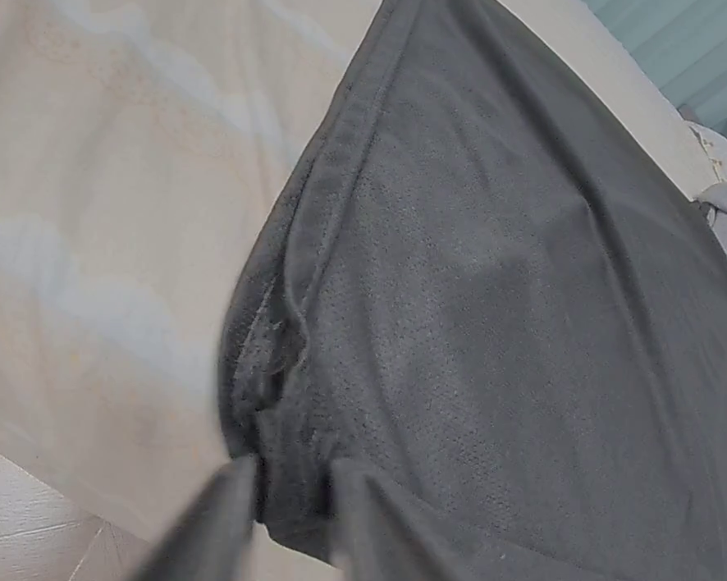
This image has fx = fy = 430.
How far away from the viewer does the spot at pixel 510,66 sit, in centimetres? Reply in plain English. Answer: The spot at pixel 510,66 has a depth from the camera of 24.9 centimetres.
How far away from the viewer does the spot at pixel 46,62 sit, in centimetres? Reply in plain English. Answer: The spot at pixel 46,62 has a depth from the camera of 9.2 centimetres.
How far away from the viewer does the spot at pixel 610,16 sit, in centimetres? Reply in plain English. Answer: The spot at pixel 610,16 has a depth from the camera of 127.9 centimetres.
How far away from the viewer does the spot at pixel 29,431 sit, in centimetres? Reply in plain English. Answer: The spot at pixel 29,431 has a depth from the camera of 9.9 centimetres.
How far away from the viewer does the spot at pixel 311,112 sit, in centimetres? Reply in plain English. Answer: The spot at pixel 311,112 has a depth from the camera of 14.8 centimetres.
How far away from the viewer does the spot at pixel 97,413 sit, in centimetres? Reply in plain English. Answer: The spot at pixel 97,413 has a depth from the camera of 9.1 centimetres.
